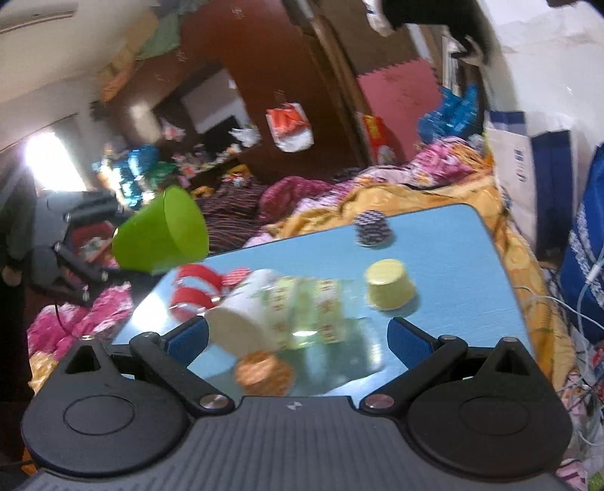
farthest of the spot at 326,317 and the spot at 435,210 ... the spot at 435,210
measured distance the spot at 258,358 to the spot at 182,91 ... 3.41 meters
the spot at 261,95 camera range ... 2.21 meters
farther from camera (the spot at 377,73 vs the spot at 182,91) ... the spot at 182,91
the spot at 230,152 observed depth ... 2.76 meters
the spot at 258,358 camera depth ... 0.23 meters
